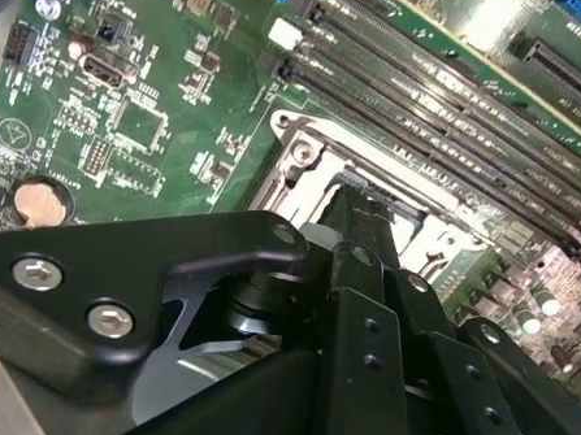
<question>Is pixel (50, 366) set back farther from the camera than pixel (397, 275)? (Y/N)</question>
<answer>N</answer>
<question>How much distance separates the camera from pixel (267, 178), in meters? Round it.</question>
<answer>0.20</answer>
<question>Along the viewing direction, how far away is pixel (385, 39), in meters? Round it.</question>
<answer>0.18</answer>
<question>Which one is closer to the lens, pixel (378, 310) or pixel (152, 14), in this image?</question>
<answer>pixel (378, 310)</answer>
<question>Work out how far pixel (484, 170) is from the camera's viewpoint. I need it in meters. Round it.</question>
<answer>0.20</answer>
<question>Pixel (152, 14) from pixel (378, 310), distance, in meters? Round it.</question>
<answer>0.14</answer>
